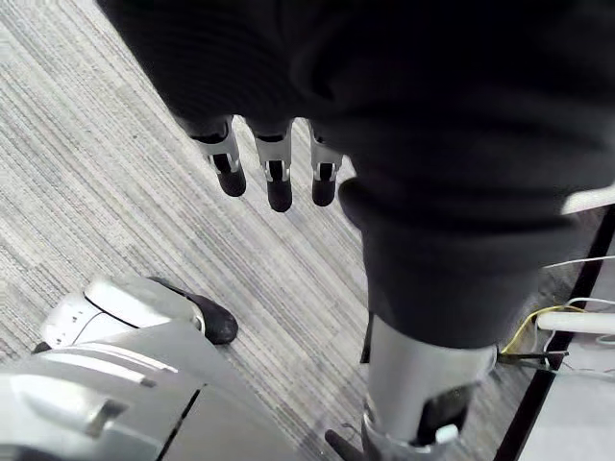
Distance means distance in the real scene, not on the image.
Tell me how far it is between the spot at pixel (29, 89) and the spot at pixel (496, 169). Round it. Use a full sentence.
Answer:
The distance separating the spot at pixel (29, 89) and the spot at pixel (496, 169) is roughly 70 centimeters.
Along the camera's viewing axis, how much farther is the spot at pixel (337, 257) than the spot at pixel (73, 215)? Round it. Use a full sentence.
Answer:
In this image, the spot at pixel (337, 257) is behind the spot at pixel (73, 215) by roughly 18 centimeters.
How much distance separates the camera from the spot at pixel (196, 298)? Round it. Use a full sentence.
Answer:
The camera sees the spot at pixel (196, 298) at a depth of 51 centimeters.
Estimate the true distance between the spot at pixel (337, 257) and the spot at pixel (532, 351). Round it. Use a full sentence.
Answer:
distance from the spot at pixel (337, 257) to the spot at pixel (532, 351) is roughly 68 centimeters
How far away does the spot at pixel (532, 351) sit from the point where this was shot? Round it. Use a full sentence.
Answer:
The camera sees the spot at pixel (532, 351) at a depth of 84 centimeters.
